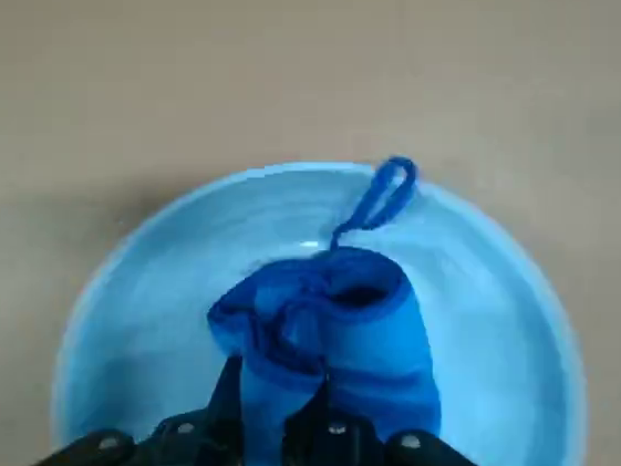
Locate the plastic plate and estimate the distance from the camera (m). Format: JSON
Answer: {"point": [134, 340], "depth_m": 0.170}
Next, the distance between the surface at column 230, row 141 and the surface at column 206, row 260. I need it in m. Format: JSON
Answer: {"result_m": 0.050}
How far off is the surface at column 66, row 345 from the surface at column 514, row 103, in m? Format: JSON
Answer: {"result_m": 0.198}
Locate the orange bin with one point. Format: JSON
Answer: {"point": null}
